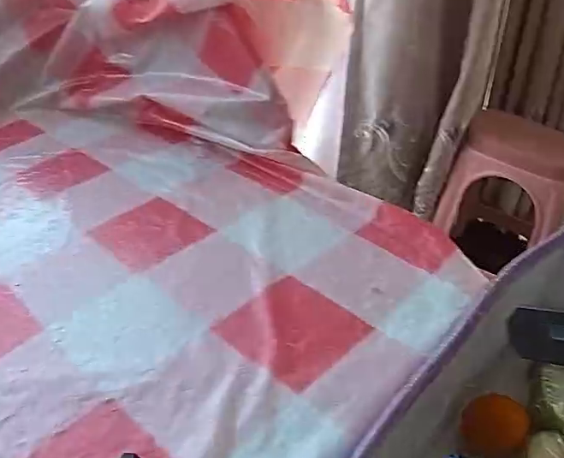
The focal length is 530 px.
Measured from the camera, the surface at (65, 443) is 0.181 metres away.
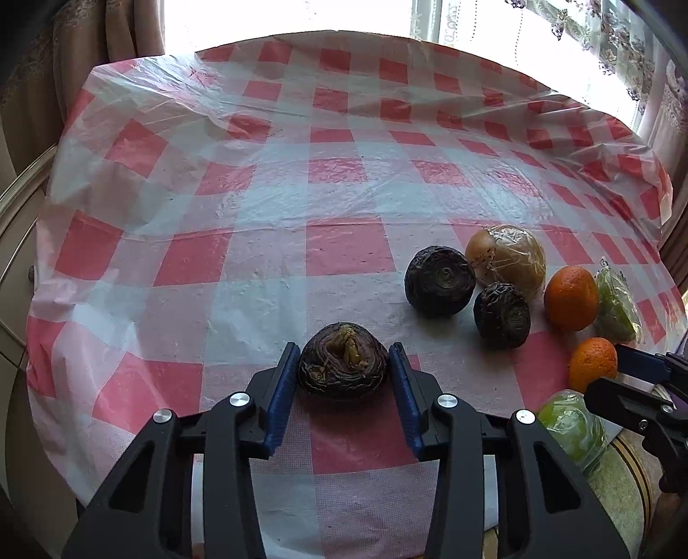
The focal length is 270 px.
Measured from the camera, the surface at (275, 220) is 0.196 metres away.
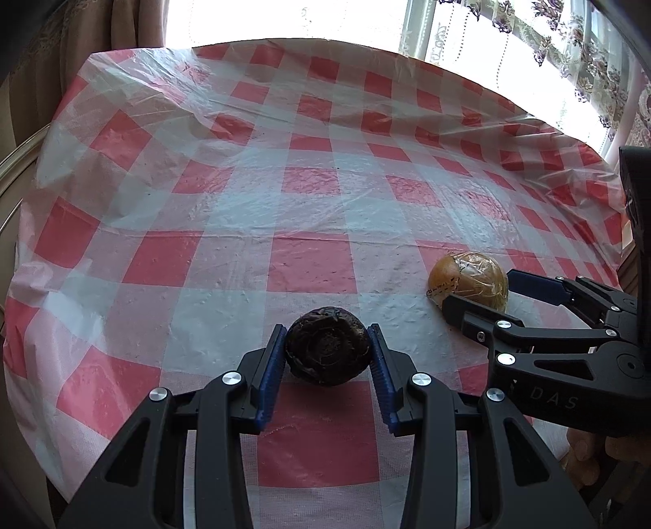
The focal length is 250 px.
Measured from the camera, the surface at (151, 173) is 0.199 metres away.
